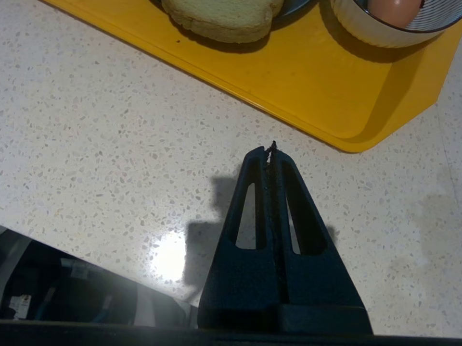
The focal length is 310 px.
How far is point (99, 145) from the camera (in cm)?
25.3
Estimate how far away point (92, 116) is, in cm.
25.7
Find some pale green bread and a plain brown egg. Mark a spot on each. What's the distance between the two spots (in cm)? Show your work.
Pale green bread: at (230, 20), depth ≈ 22.9 cm
Plain brown egg: at (397, 17), depth ≈ 24.0 cm
Gap across the image ≈ 13.1 cm
Depth gap = 24.0 − 22.9 = 1.1 cm
Straight-line distance = √(gap across the image² + depth gap²) = √(13.1² + 1.1²) = 13.1 cm
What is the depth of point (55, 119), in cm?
25.3
